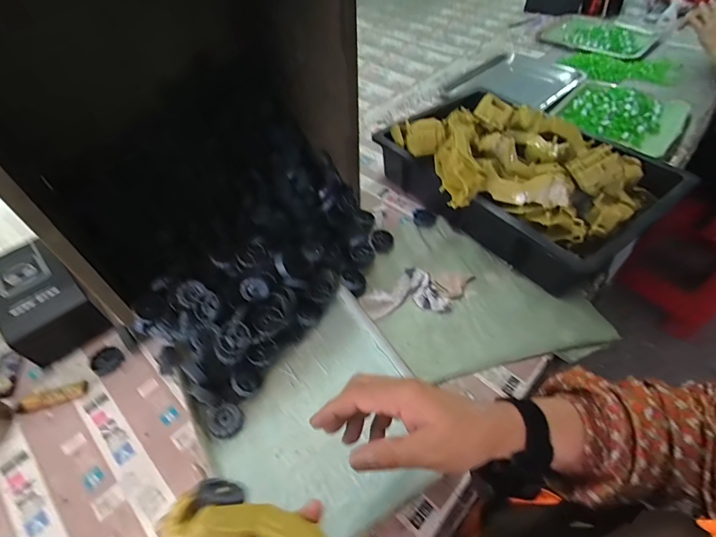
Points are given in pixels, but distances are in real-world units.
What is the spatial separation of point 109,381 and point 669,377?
156.5 centimetres

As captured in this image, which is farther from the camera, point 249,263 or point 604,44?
point 604,44

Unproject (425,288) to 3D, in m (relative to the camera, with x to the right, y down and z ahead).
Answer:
(0.101, 0.030, 0.553)

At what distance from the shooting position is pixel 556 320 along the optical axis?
0.520 meters

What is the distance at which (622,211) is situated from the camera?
487mm

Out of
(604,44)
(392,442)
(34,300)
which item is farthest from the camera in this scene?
(604,44)

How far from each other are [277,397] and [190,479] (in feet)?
0.414

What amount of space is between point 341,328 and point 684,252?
4.080ft

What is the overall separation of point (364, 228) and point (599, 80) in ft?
2.167

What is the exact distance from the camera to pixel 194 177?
2.073ft

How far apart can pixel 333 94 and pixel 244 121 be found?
0.622 feet

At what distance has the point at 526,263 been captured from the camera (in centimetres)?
55.2

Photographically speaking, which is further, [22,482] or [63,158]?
[63,158]

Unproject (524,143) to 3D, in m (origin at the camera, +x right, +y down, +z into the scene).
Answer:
(0.270, -0.203, 0.598)

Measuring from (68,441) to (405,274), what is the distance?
0.493m

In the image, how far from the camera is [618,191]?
1.696 ft

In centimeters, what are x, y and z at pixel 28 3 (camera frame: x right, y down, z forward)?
(-43.9, -35.4, 49.0)

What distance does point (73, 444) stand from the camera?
446mm

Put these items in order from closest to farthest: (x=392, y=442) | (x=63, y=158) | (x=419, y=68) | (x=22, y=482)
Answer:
1. (x=392, y=442)
2. (x=22, y=482)
3. (x=63, y=158)
4. (x=419, y=68)

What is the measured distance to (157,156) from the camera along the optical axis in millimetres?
620

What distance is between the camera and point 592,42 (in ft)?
2.873

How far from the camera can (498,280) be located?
0.562 metres

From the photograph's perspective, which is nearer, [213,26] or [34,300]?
[34,300]
